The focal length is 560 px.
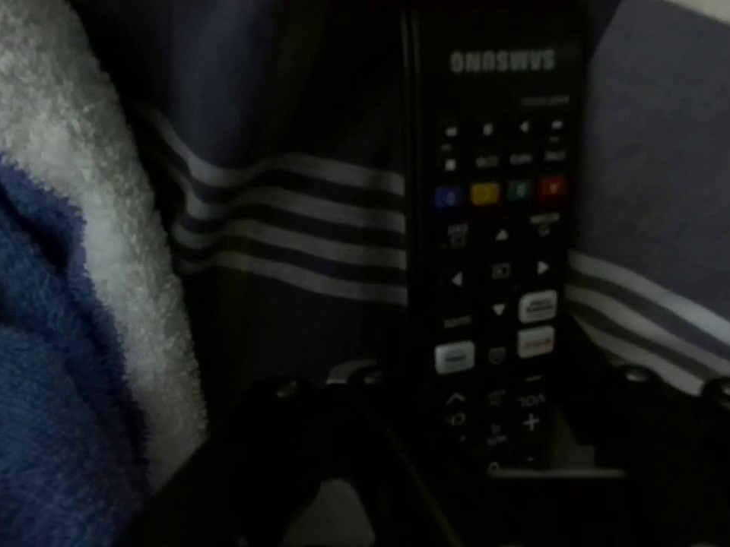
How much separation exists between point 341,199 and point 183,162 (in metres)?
0.040

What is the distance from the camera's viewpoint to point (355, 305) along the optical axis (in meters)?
0.155

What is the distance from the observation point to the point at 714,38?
115mm

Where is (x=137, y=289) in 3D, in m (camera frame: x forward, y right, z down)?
(0.145, -0.059, 0.004)

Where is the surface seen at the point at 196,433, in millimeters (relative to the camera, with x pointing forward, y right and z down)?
(165, -50, 47)

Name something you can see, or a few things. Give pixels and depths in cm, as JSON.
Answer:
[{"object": "black remote", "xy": [496, 227], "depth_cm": 13.1}]

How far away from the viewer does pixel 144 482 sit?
0.153 m

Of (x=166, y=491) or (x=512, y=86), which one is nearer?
(x=166, y=491)

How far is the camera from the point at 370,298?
0.503 ft

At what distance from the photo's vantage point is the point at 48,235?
16.3 cm

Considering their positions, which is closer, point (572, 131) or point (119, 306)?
point (572, 131)

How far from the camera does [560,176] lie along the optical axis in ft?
0.422

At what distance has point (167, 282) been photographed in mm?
147

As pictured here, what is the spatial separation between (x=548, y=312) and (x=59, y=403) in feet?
0.398

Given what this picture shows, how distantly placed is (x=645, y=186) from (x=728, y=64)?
29 millimetres

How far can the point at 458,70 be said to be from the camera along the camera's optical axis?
11.8 cm

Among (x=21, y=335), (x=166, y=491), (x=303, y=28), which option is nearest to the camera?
(x=166, y=491)

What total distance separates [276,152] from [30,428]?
0.085 m
